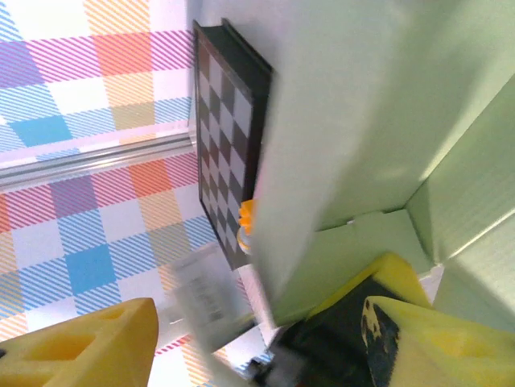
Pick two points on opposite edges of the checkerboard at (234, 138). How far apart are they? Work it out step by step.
Real size ≈ 32.2 cm
Edge pixels: (232, 28), (237, 253)
Size in pixels = √((237 - 232)² + (253 - 28)²) = 225 px
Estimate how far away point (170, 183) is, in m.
0.797
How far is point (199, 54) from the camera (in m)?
0.417
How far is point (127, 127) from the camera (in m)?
0.710
